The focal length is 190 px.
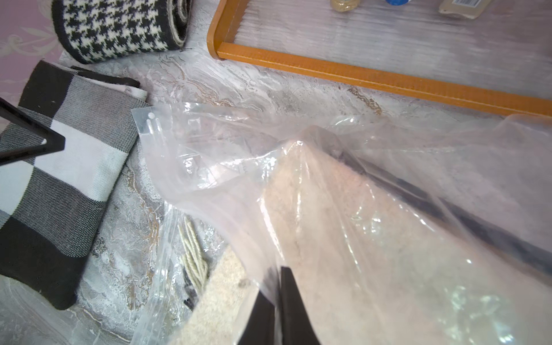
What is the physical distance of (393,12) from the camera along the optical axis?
25.0 cm

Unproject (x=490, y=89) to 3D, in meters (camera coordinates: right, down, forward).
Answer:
(0.239, -0.084, 0.214)

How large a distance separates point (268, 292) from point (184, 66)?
13.55 inches

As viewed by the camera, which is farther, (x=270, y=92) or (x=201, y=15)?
(x=201, y=15)

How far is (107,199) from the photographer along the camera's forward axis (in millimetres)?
304

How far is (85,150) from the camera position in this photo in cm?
30.7

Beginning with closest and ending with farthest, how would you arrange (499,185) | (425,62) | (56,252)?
(499,185) → (425,62) → (56,252)

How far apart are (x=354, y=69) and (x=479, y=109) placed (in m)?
0.13

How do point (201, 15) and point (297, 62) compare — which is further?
point (201, 15)

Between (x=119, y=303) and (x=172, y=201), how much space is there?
6.01 inches

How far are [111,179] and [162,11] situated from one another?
246 mm

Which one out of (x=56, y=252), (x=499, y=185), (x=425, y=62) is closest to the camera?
(x=499, y=185)

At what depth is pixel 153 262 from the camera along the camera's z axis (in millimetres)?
265

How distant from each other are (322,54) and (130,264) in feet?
1.25

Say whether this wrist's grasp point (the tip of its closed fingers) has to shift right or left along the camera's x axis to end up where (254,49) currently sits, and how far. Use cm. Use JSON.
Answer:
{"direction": "left", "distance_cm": 2.9}

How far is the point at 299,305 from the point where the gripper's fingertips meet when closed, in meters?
0.03

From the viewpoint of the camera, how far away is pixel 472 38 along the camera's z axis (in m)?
0.23

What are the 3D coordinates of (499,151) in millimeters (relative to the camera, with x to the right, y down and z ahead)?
(234, -18, 202)

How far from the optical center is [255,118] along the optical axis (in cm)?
26.6

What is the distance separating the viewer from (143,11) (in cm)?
29.2

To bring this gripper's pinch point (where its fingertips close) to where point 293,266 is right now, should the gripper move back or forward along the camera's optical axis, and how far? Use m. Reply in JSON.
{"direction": "forward", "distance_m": 0.093}

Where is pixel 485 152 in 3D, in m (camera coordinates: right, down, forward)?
(0.222, -0.017, 0.204)

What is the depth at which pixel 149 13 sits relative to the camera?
0.947ft

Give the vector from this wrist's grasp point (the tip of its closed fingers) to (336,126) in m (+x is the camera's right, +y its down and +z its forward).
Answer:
(0.076, -0.102, 0.146)

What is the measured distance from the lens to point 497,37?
220 mm

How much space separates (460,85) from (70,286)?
0.55m
